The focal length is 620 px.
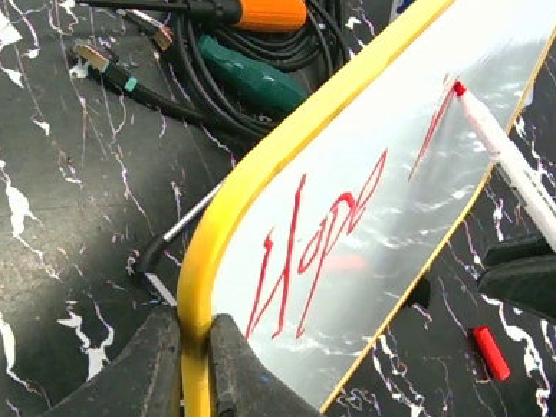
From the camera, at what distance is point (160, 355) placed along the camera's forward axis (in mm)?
104

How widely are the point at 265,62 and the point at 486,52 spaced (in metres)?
0.228

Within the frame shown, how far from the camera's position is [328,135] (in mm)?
143

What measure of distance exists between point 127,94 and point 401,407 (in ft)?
0.944

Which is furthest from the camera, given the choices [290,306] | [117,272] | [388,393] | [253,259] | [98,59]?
[388,393]

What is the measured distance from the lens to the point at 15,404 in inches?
11.95

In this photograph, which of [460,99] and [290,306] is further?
[460,99]

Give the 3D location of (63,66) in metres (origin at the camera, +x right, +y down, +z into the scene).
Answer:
(-0.132, -0.087, 0.373)

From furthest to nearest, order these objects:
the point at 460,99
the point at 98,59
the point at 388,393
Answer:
the point at 388,393, the point at 98,59, the point at 460,99

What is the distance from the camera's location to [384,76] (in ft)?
0.515

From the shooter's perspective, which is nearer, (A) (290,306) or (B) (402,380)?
(A) (290,306)

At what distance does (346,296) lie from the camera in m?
0.254

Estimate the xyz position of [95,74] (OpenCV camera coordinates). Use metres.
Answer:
(-0.115, -0.084, 0.384)

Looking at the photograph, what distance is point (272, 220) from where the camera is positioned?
0.141 m

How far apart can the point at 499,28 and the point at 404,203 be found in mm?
71

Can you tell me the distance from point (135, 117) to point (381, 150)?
23.7cm

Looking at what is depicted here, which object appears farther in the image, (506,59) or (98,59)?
(98,59)

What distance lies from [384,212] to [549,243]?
82 mm

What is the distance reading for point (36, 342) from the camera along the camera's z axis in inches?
12.54

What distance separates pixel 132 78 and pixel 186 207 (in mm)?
88

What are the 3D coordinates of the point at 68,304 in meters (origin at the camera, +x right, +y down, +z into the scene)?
(-0.117, 0.053, 0.334)

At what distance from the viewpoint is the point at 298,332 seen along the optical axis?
21.9cm

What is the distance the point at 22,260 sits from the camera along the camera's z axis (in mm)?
327
